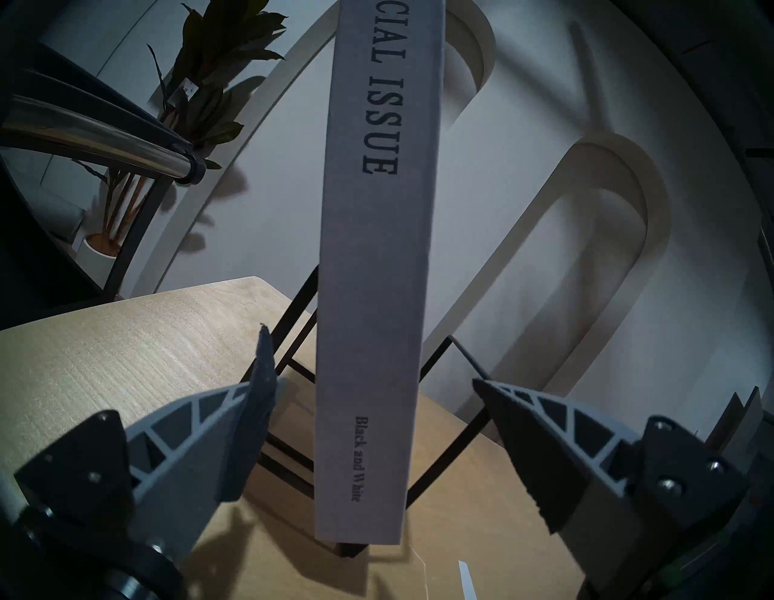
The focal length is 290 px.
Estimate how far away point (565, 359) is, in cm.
160.3
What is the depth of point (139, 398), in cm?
16.2
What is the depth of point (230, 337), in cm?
29.2
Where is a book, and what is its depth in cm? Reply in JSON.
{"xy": [377, 268], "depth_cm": 9.8}
